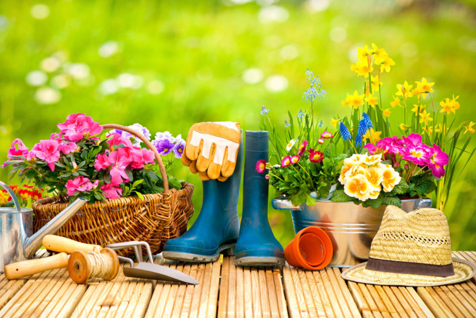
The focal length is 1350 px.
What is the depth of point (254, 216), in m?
3.256
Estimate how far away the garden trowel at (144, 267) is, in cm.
307.1
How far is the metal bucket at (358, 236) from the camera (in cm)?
319.3
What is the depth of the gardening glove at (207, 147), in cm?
324.2
